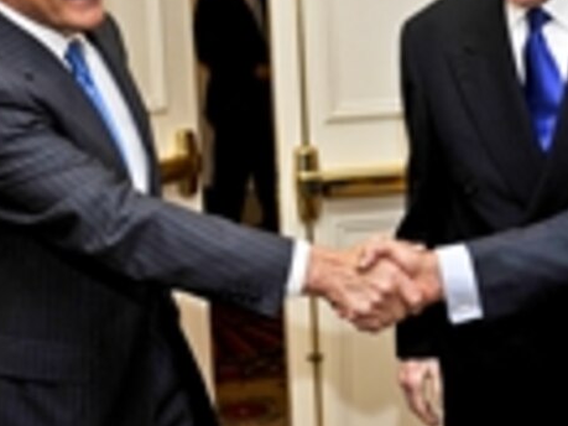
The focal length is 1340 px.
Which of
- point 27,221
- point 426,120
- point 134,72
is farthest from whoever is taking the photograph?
point 134,72

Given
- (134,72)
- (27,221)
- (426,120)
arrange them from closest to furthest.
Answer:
1. (27,221)
2. (426,120)
3. (134,72)

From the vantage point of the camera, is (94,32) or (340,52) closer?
(94,32)

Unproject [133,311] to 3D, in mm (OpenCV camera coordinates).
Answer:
(-232, 152, 2088)

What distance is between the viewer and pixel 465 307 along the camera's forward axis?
224 cm

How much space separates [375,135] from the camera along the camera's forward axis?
3.78 m

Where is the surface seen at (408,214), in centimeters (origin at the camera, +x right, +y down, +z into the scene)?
(23, 0, 245)

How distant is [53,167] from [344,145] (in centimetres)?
186

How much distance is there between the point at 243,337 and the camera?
599 cm

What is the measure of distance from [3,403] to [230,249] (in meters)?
0.41

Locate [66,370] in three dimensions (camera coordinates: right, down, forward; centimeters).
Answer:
(-32, 23, 201)

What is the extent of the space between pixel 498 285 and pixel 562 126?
0.94 ft

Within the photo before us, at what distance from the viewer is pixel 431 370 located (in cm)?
241

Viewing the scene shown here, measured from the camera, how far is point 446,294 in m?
2.24

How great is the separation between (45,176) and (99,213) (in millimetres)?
94

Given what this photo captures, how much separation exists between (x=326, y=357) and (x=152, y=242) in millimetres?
1854

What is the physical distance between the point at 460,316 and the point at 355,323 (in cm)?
19

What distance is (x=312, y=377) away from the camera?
3831mm

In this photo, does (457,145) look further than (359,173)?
No

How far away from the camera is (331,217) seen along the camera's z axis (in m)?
3.79

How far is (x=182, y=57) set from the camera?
153 inches

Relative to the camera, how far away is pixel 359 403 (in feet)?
12.7

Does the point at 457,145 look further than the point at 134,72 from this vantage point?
No
